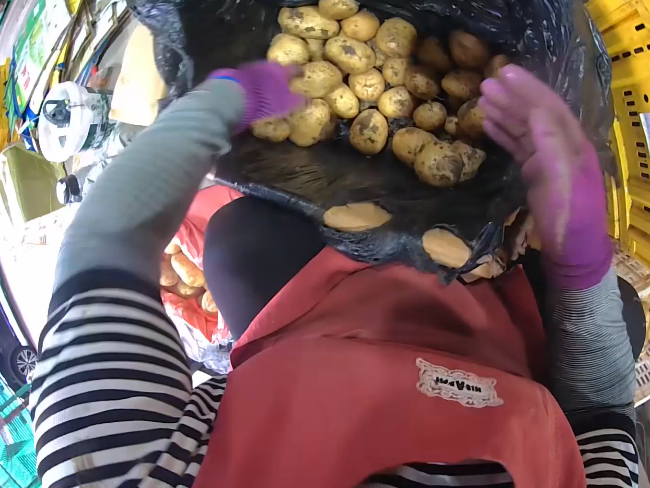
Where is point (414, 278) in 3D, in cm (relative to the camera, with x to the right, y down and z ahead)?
(11.0, 4.1, 34.8)

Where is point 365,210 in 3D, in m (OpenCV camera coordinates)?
(0.046, -0.038, 0.331)

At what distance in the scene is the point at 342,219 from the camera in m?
0.313

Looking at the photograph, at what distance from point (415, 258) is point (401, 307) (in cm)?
5.9

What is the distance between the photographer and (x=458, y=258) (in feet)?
0.983

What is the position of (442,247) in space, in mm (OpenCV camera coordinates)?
(126, 2, 299)

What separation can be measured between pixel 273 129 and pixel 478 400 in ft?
1.595

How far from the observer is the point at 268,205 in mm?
343

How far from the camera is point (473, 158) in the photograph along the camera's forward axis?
1.592 feet

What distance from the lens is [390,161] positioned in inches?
23.52

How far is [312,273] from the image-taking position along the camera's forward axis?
1.026 ft

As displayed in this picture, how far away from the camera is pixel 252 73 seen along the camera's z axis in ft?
0.871

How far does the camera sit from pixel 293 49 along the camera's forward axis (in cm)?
48.8

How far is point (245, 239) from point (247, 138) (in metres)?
0.256

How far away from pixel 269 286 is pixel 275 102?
21.3cm

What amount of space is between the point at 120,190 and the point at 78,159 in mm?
1129

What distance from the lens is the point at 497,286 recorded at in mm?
355

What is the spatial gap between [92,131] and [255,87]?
2.635 feet
